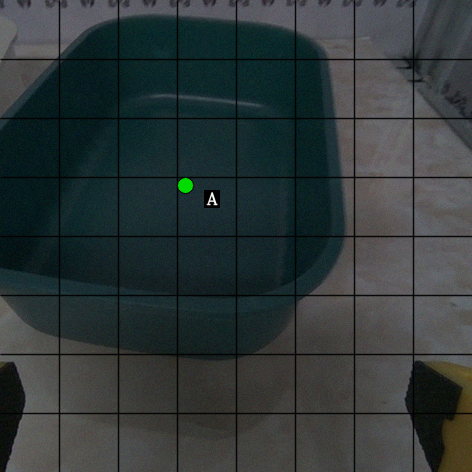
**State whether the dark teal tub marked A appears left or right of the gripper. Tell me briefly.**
My answer: left.

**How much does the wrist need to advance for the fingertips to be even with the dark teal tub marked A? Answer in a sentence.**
It's 7.1 in.

